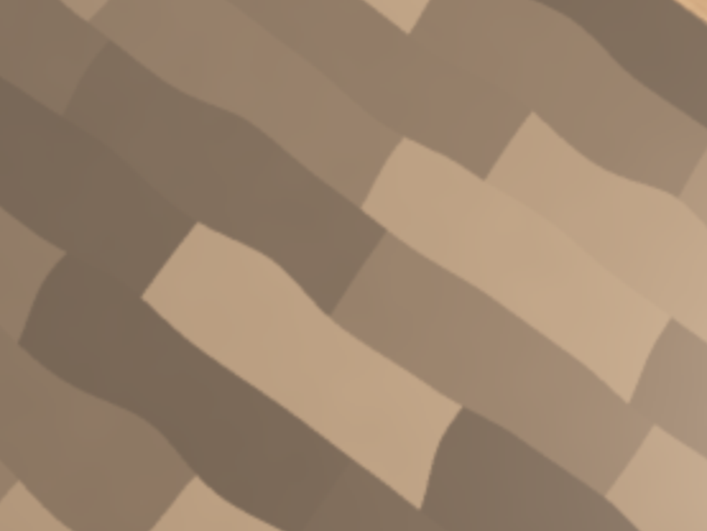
**In the actual world, the point at (34, 75) is how far from the point at (294, 259)? [millimeters]**
About 106 millimetres.

**In the actual world, the point at (427, 330) is how far from the point at (327, 241)? [millimeters]**
About 44 millimetres.

**In the actual world, the point at (284, 417) is how far from the point at (146, 389)? [millimeters]**
About 44 millimetres.

**Say the depth of the point at (427, 330). [millimeters]**
About 433 millimetres.

**Please report the distance between the lens and the point at (348, 289). [millimeters]**
About 434 millimetres.

**Estimate the distance between the camera and the point at (327, 241). [millimeters]**
About 437 millimetres.

